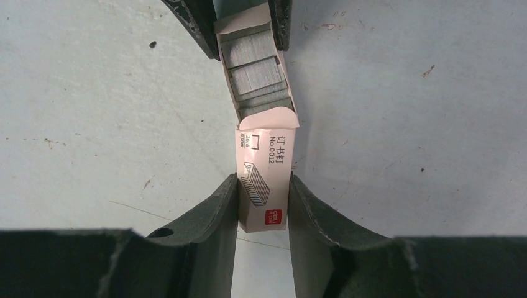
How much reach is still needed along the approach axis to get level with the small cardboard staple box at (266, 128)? 0.2 inches forward.
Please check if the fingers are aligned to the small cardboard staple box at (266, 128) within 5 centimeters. yes
